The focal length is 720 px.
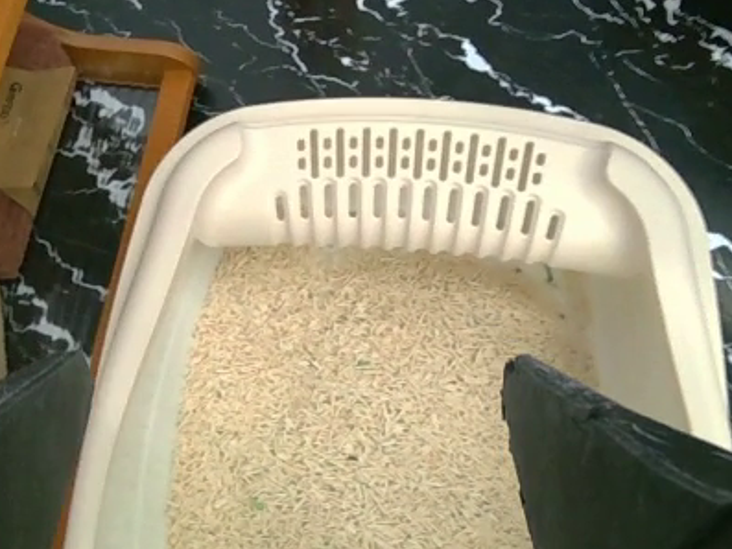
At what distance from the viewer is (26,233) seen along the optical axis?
0.424 meters

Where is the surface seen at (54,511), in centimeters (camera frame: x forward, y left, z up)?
(12.3, 5.6, -4.2)

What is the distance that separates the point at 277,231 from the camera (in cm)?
36.2

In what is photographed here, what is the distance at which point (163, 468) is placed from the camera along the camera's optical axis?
39.8cm

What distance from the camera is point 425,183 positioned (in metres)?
0.357

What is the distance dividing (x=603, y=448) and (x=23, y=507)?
88 millimetres

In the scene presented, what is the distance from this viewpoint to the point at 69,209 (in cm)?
45.6

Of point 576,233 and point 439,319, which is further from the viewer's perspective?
point 439,319

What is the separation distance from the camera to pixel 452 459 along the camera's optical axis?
1.310 ft

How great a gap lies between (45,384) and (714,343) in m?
0.298

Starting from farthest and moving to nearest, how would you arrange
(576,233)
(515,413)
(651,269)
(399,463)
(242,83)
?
(242,83) > (399,463) > (576,233) > (651,269) > (515,413)

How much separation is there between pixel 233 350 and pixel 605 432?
1.086ft

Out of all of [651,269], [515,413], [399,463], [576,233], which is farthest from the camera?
[399,463]

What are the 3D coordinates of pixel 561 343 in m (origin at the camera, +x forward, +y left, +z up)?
(0.419, -0.110, -0.039)

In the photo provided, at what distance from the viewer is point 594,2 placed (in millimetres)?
499

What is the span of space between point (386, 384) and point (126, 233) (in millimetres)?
181

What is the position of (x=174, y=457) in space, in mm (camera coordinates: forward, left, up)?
(402, 110, -105)

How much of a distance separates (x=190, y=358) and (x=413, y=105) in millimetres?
193

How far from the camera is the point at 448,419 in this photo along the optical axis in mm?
403

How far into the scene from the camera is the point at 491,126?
14.17 inches

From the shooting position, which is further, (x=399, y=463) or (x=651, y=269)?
(x=399, y=463)

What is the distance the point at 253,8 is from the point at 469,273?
247mm
